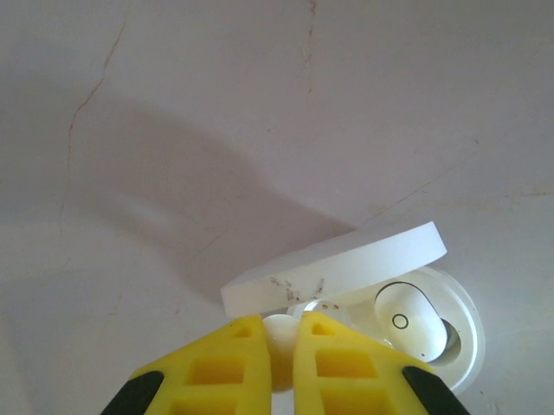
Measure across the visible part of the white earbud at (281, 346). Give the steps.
Physical size ≈ 1.7 cm
Opposite edges: (281, 314), (281, 389)
Size in the image = 389 − 314 = 75 px
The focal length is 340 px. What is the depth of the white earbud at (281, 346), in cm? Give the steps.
Distance from the camera = focal length × physical size / size in the image = 340 × 1.7 / 75 = 7.7 cm
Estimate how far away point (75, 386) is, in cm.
20.6
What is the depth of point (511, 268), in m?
0.097
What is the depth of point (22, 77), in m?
0.229
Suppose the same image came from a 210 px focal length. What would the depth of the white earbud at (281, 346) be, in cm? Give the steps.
Distance from the camera = focal length × physical size / size in the image = 210 × 1.7 / 75 = 4.8 cm
